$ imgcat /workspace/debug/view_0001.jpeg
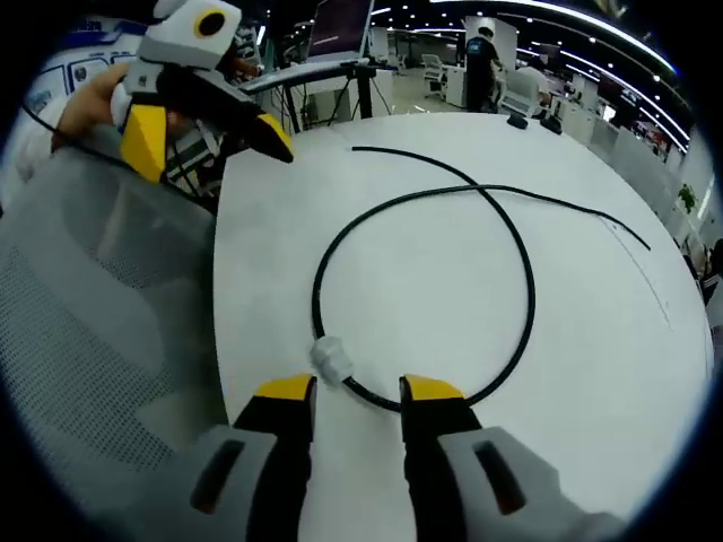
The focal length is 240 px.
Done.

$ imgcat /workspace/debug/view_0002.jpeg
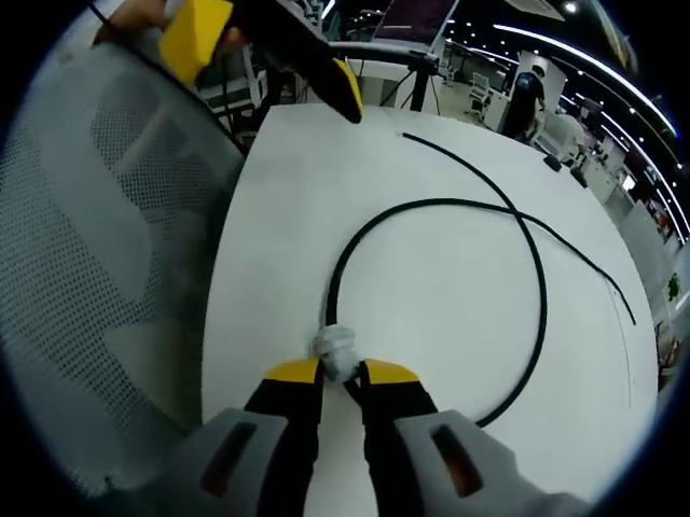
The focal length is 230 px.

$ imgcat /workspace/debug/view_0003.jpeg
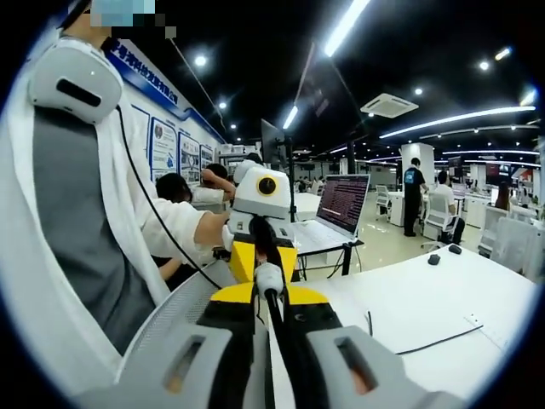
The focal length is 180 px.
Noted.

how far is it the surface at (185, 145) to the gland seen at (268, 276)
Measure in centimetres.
281.4 cm
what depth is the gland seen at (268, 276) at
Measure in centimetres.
12.9 cm
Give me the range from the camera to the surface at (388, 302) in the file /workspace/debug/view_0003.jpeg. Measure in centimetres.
42.8 cm
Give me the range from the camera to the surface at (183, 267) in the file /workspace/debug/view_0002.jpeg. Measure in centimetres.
15.5 cm
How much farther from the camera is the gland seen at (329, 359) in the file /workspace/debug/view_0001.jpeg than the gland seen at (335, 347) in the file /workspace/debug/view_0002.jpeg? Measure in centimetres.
3.0 cm
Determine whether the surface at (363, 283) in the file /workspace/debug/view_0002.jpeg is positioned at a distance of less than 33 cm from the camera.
yes
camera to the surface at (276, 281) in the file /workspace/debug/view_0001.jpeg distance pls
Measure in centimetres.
20.8 cm
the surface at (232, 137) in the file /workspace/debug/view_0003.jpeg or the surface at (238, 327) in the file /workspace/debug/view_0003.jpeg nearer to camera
the surface at (238, 327) in the file /workspace/debug/view_0003.jpeg
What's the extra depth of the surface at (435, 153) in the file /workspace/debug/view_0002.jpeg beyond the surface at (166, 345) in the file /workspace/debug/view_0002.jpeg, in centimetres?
18.4 cm
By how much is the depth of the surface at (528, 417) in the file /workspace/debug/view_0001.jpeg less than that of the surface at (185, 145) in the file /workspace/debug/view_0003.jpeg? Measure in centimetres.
228.7 cm
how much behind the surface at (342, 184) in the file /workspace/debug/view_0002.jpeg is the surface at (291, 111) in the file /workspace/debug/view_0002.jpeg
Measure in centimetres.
13.7 cm
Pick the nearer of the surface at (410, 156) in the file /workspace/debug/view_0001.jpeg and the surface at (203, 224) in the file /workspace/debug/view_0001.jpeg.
the surface at (203, 224) in the file /workspace/debug/view_0001.jpeg
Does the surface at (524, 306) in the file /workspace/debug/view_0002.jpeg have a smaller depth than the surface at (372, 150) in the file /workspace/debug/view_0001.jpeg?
yes
